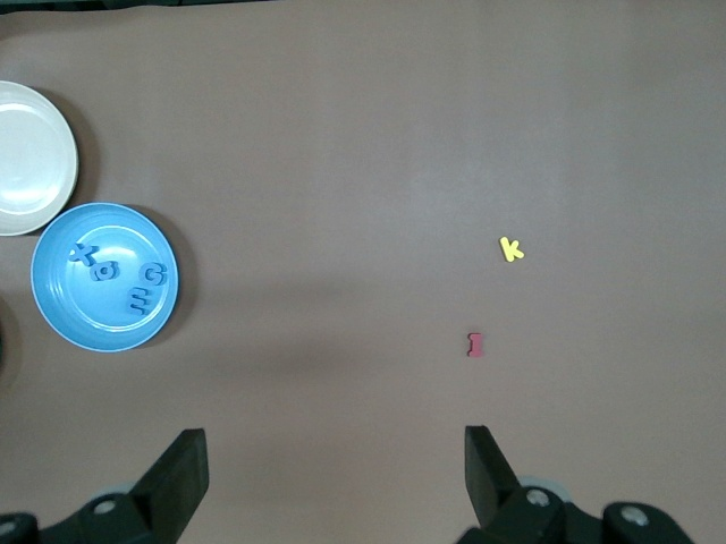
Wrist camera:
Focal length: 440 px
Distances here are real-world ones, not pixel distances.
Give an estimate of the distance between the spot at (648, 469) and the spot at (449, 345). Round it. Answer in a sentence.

The spot at (648, 469) and the spot at (449, 345) are 13 inches apart.

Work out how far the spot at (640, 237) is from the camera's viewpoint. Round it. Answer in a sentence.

The distance from the camera to the spot at (640, 237) is 22 inches.

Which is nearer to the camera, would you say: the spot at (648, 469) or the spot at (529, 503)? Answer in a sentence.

From the camera's viewpoint, the closer of the spot at (648, 469) and the spot at (529, 503) is the spot at (529, 503).

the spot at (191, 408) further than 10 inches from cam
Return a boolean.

True

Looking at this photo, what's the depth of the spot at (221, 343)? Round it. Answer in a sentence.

The camera is separated from the spot at (221, 343) by 24 inches.

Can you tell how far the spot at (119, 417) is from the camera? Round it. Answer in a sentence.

Seen from the camera, the spot at (119, 417) lies at a depth of 24 inches.

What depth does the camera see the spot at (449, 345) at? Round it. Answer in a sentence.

The spot at (449, 345) sits 23 inches from the camera.

